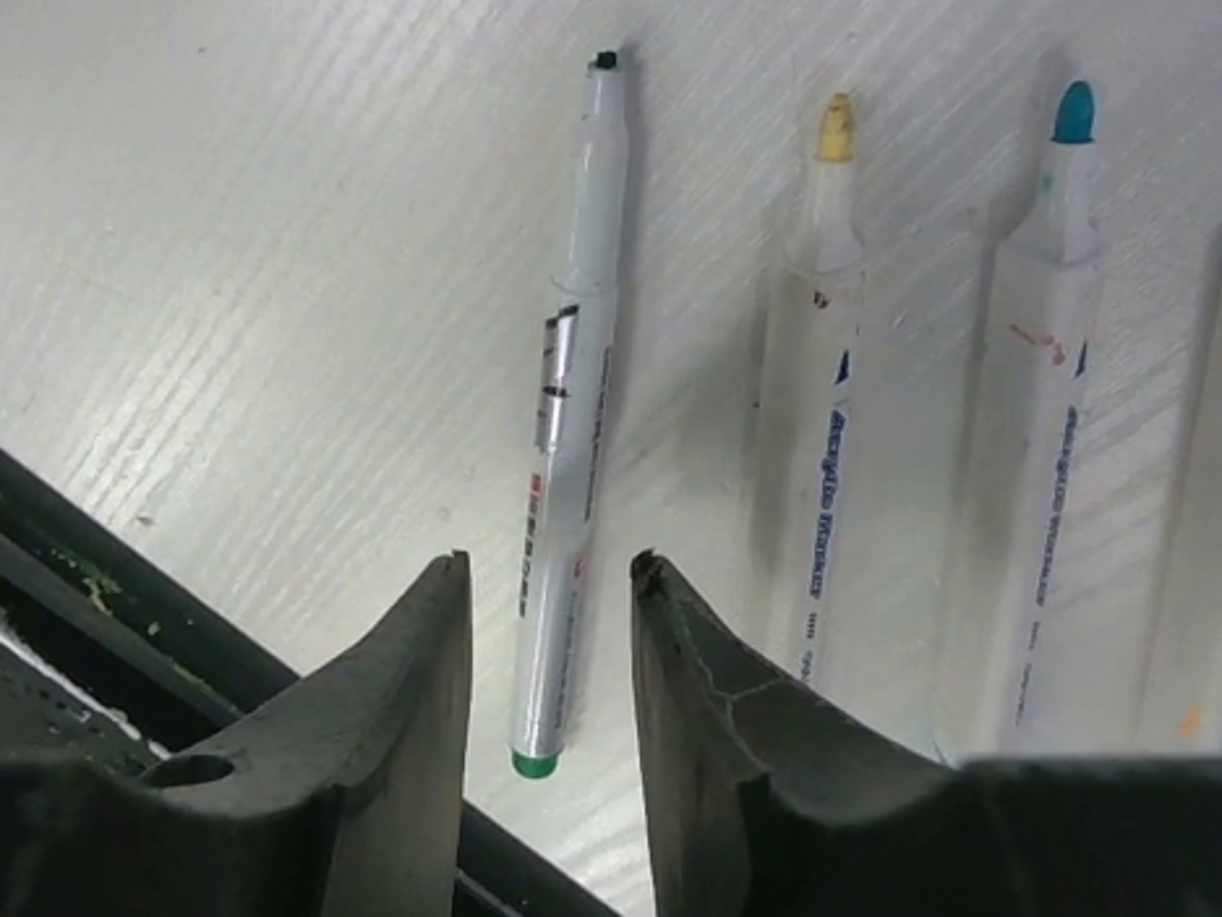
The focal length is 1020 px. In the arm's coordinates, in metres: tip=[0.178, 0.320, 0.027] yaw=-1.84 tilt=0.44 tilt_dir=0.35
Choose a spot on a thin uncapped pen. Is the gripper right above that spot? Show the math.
Thin uncapped pen: pixel (567, 424)
Spot straight below the gripper: (573, 518)
Gap right in the picture ≈ -0.001 m
Gap up in the picture ≈ 0.015 m
Picture right, in the arm's axes = (cos(yaw), sin(yaw)) = (cos(-1.84), sin(-1.84)) = (-0.266, -0.964)
Picture up, in the arm's axes = (-sin(yaw), cos(yaw)) = (0.964, -0.266)
Move = gap right × picture right + gap up × picture up = -0.001 × (-0.266, -0.964) + 0.015 × (0.964, -0.266) = (0.015, -0.003) m
Target = tip + move = (0.178, 0.320) + (0.015, -0.003) = (0.193, 0.317) m
Distance to move = √(0.015² + (-0.003)²) = 0.015 m
Lined up (within 0.02 m)? 0.015 < 0.02, so yes
